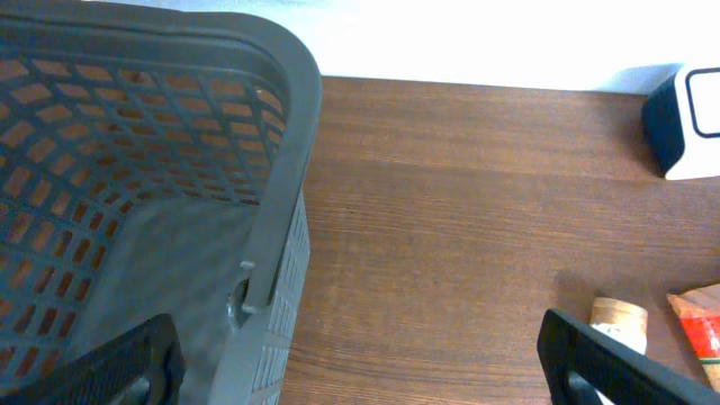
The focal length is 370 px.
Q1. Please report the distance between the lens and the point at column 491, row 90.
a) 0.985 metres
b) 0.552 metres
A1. b

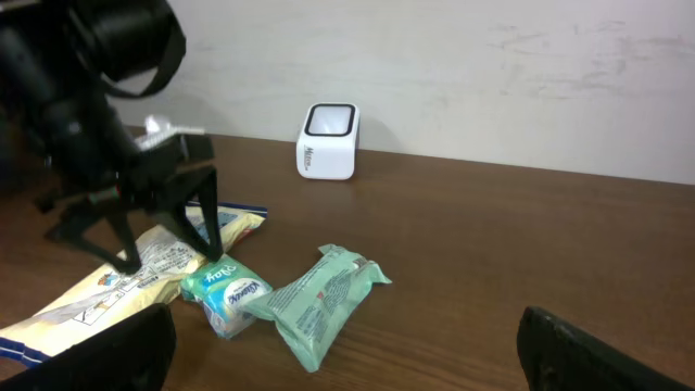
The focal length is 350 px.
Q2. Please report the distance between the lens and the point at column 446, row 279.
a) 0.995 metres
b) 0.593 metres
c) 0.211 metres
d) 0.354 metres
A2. d

